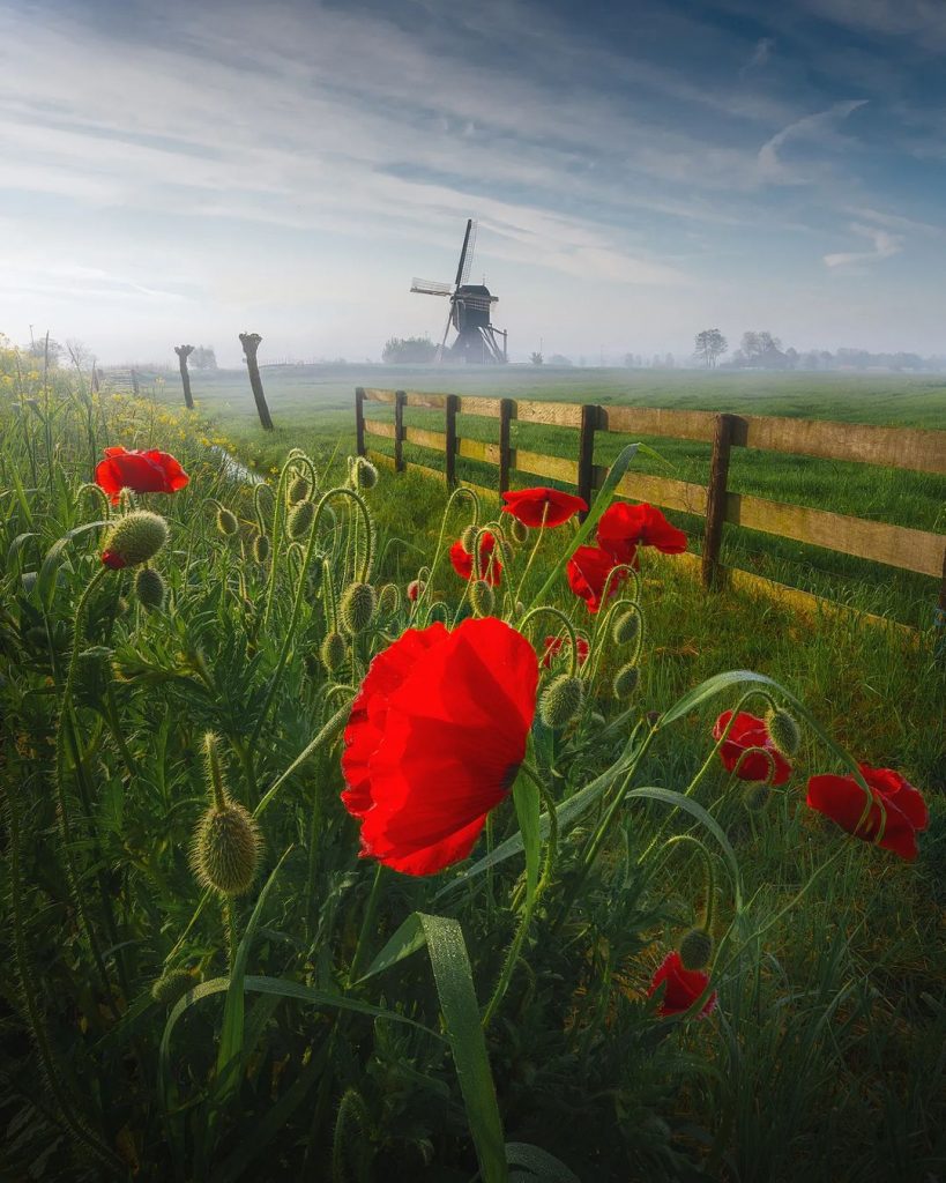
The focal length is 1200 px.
Operator: Quick one: depth of the green seed pod at <226, 848>? Tell me briefly.
Robot: That's 34.3 centimetres.
Operator: Has the red poppy flower at <437, 739> got more than 16 centimetres of space between it and the camera? Reply YES or NO.
Robot: YES
Operator: I want to know how far the red poppy flower at <437, 739> is from the green seed pod at <226, 848>. Tell me briefly.
Robot: Somewhere around 7.2 centimetres.
